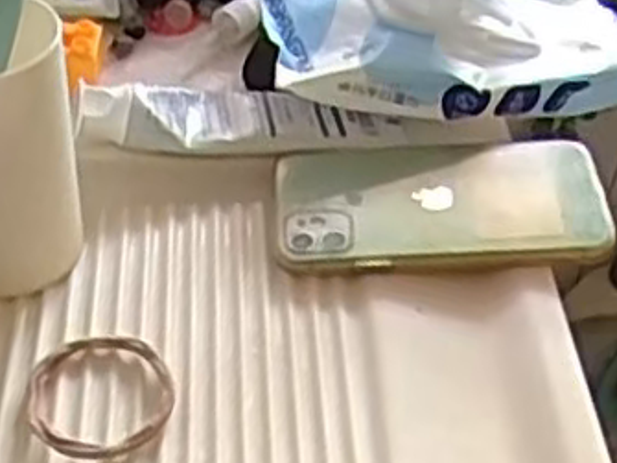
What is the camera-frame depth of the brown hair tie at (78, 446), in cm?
45.8
